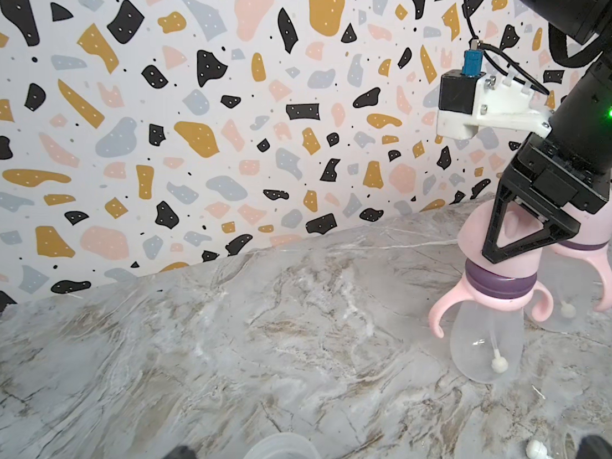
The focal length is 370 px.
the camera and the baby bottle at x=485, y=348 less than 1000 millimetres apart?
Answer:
yes
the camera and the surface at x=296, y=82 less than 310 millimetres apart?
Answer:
no
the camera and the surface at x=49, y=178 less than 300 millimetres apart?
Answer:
no
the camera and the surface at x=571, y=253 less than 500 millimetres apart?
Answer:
yes
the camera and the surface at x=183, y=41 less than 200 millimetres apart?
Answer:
no
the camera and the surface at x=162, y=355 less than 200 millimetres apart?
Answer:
no
